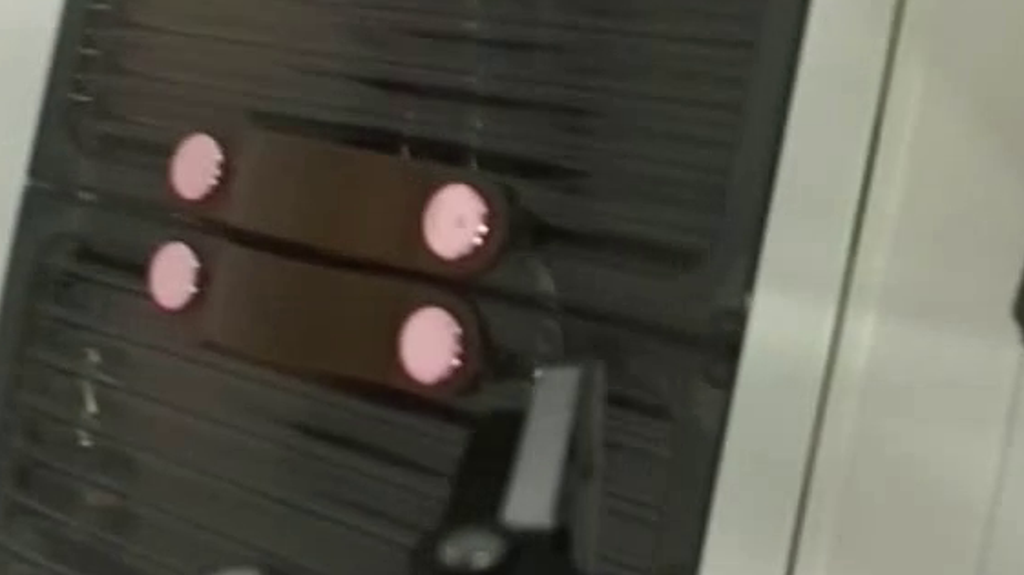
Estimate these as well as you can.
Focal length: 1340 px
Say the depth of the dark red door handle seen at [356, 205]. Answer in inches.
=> 11.0
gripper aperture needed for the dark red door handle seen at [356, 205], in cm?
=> 2.3
